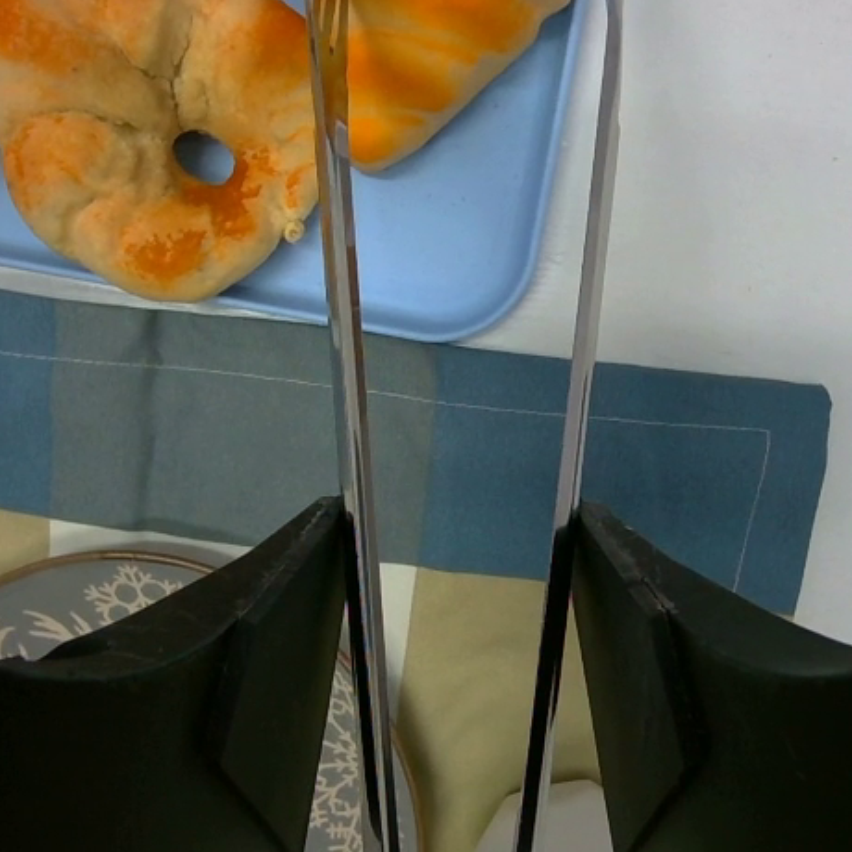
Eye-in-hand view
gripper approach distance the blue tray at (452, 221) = 5.3 inches.
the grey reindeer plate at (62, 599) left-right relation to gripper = Left.
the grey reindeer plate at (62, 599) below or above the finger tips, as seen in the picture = Below.
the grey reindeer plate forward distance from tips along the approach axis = 1.4 inches.
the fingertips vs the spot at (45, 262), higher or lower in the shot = Lower.
